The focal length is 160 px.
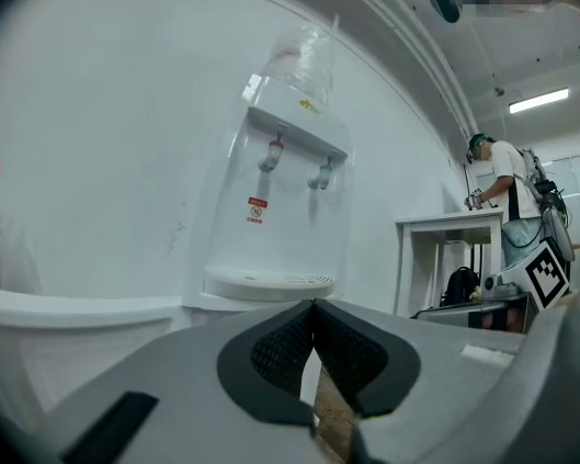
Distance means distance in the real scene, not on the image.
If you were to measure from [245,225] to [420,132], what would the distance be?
2.18 m

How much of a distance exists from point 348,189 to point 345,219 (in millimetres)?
75

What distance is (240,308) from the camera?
9.73 inches

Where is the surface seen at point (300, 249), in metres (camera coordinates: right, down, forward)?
(0.022, 0.036, 0.333)

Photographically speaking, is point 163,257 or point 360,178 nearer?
point 163,257

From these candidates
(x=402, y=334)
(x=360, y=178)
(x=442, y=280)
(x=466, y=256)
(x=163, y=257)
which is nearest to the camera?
(x=402, y=334)

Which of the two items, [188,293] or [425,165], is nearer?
[188,293]

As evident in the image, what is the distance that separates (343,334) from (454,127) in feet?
13.27

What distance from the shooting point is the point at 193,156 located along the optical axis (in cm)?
47.6

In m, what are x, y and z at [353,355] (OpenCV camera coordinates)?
(0.029, 0.062, 0.068)

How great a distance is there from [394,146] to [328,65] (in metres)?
0.89

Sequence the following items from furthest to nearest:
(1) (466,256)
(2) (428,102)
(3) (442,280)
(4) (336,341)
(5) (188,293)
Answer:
1. (1) (466,256)
2. (2) (428,102)
3. (3) (442,280)
4. (5) (188,293)
5. (4) (336,341)

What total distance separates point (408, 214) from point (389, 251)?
0.38 m

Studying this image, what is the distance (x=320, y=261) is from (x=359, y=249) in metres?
0.50

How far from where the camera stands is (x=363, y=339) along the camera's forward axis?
0.06m

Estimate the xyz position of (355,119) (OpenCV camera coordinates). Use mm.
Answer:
(388, -693, 822)

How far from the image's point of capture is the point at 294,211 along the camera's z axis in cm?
33.2

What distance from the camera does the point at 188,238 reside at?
0.47 meters

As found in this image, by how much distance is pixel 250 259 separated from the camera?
0.954 feet

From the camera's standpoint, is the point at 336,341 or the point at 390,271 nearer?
the point at 336,341

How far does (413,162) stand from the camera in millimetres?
1142

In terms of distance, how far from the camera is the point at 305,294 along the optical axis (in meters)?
0.28

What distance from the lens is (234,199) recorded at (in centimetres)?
28.0
